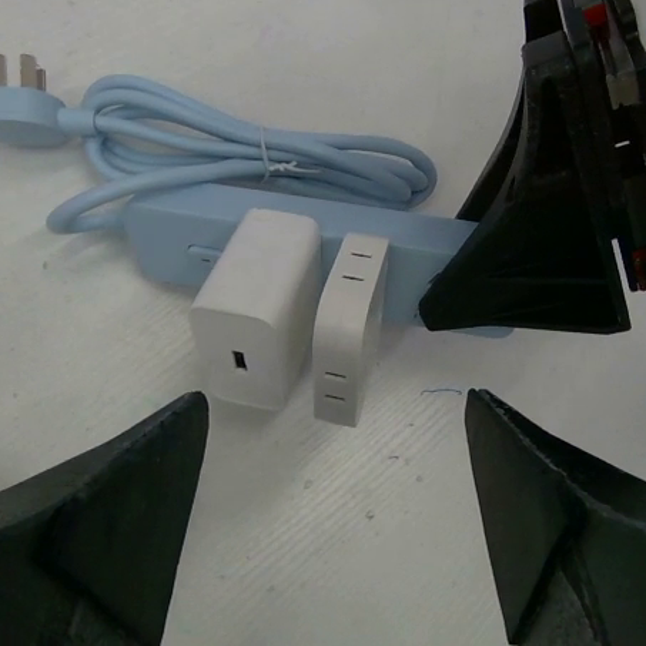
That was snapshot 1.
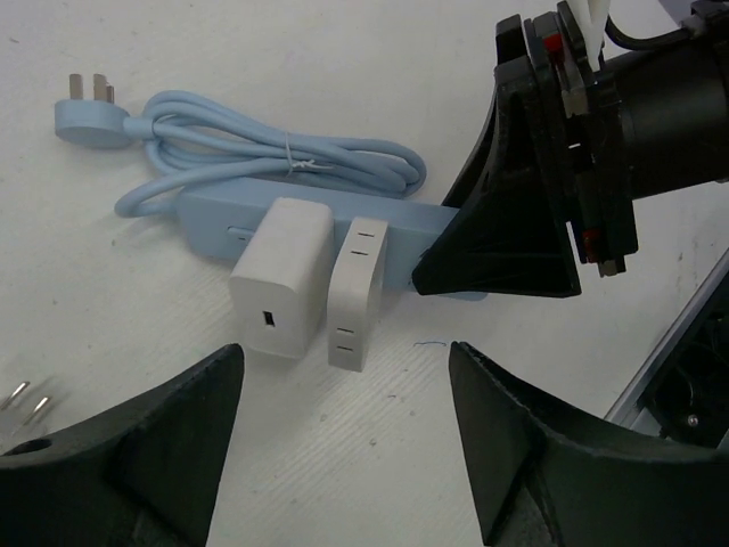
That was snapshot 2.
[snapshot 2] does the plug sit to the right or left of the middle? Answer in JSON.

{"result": "left"}

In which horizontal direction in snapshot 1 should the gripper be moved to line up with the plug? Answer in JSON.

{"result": "left"}

